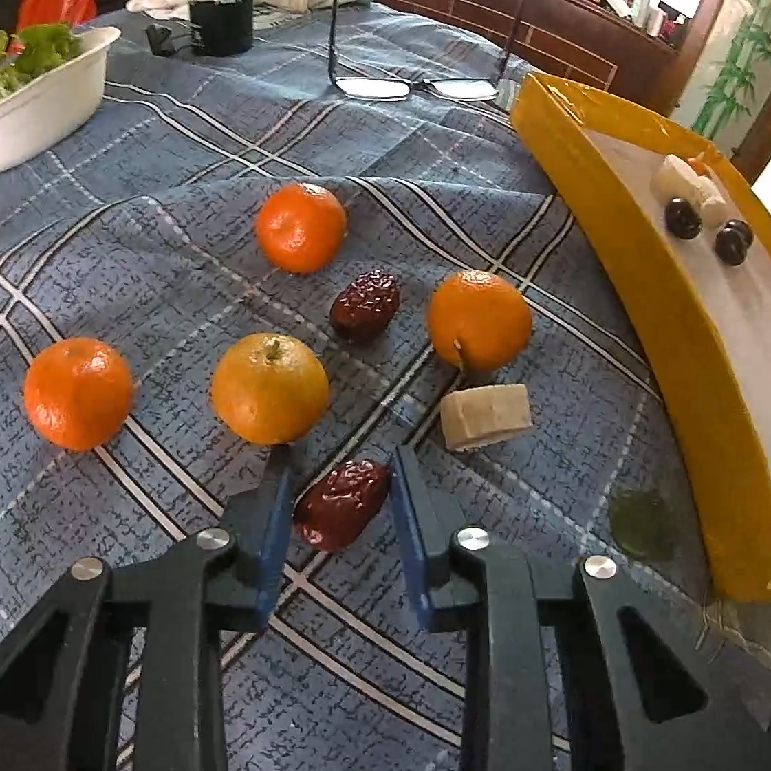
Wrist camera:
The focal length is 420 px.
**Question:** The pale banana slice located at (485, 416) from the wrinkled red date located at (341, 503), distance?
**Answer:** They're about 49mm apart.

**Question:** How wide is the wrinkled red date where the fingers would close on it?
**Answer:** Roughly 18mm.

